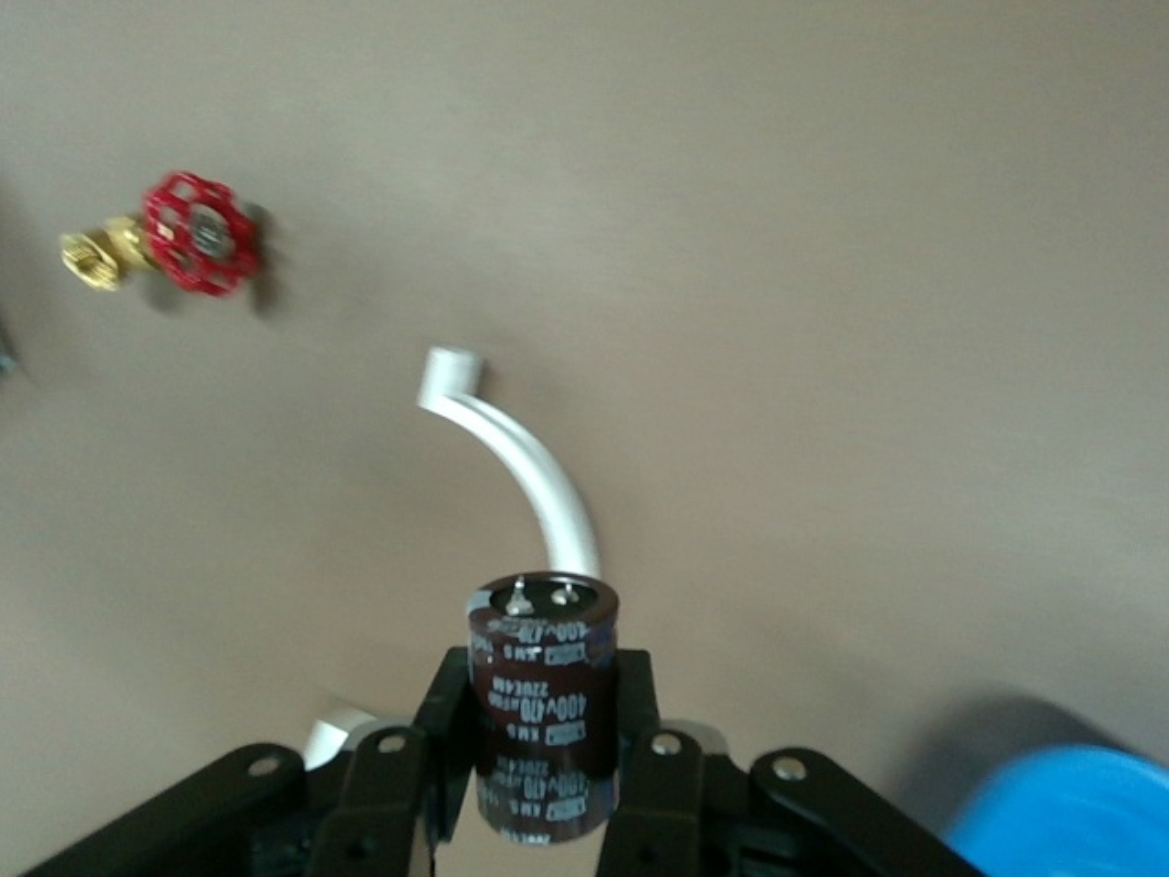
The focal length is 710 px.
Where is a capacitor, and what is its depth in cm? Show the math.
Location: (541, 625)
Edges: (543, 572), (543, 843)
Size in the image = 843 - 572 = 271 px
Actual size: about 5.1 cm
Depth = focal length * actual size / size in the image = 710 * 5.1 / 271 = 13.4 cm
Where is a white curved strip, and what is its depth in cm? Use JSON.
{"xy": [448, 388], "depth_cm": 28.2}
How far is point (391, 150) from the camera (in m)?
0.305
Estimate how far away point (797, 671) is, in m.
0.283
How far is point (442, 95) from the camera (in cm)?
29.8
